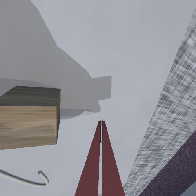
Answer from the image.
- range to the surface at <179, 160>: 72.5 in.
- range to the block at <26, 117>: 2.8 in.
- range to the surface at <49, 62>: 3.6 in.
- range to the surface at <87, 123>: 5.2 in.
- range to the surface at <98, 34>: 3.6 in.
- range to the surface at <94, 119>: 5.2 in.
